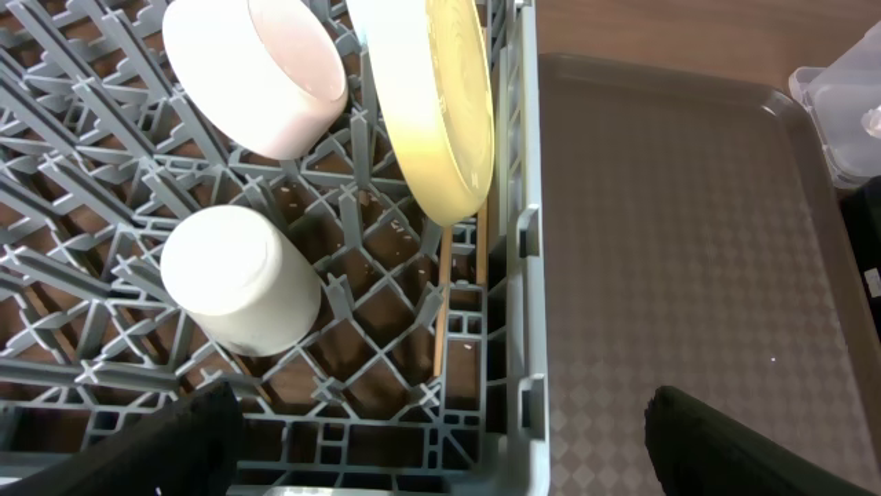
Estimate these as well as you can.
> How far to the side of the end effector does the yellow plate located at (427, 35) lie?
left 0.3 inches
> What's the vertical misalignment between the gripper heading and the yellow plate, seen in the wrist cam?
up 2.8 inches
